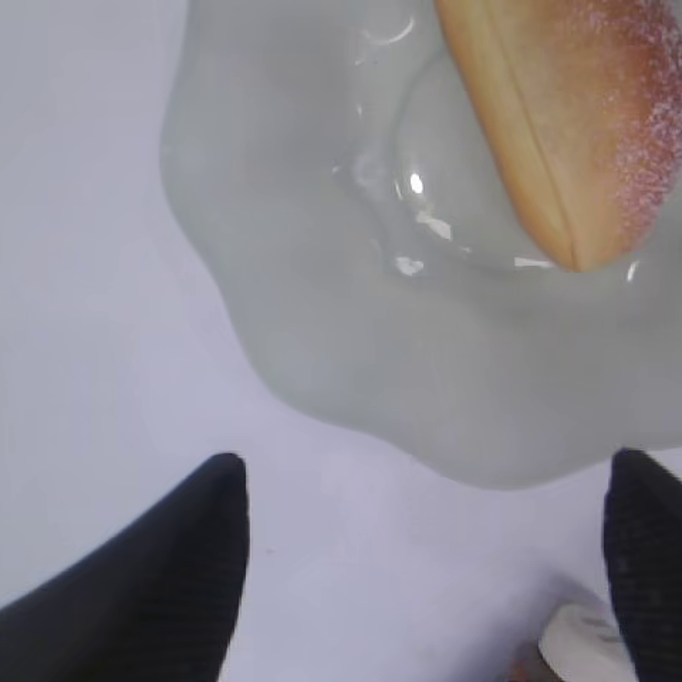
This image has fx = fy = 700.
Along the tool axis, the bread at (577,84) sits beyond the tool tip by 98 mm.
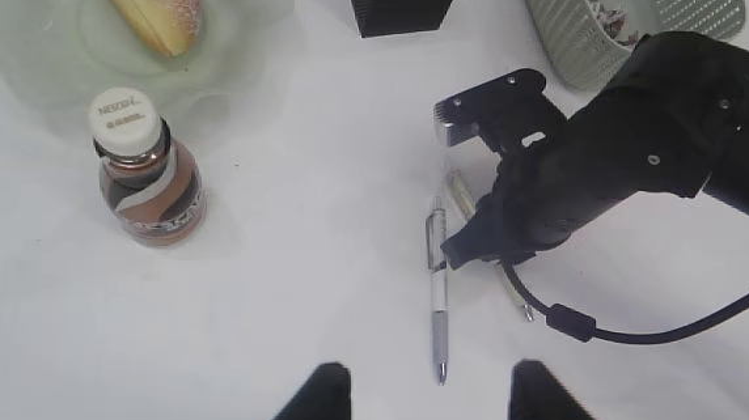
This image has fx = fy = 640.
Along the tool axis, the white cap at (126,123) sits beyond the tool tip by 216 mm.
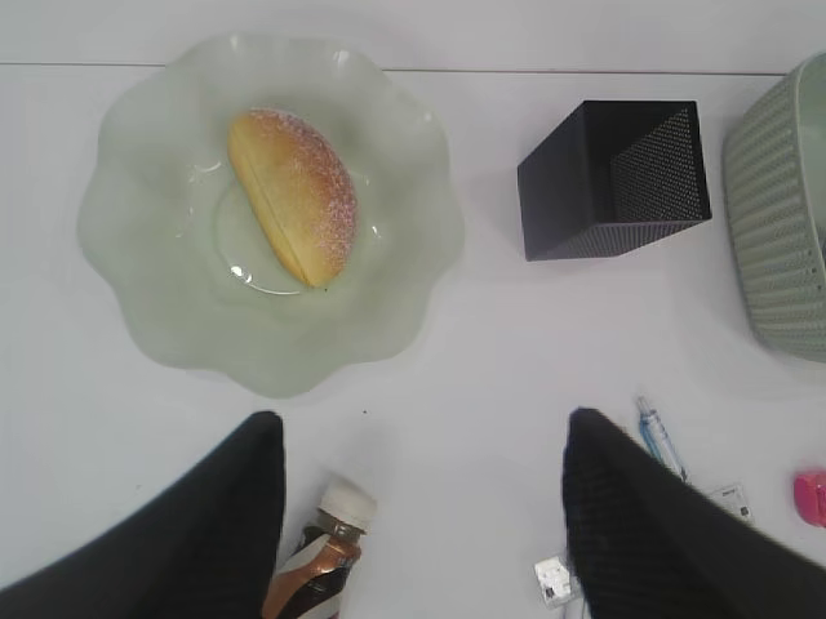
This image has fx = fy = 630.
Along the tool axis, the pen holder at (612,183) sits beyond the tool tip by 358 mm.
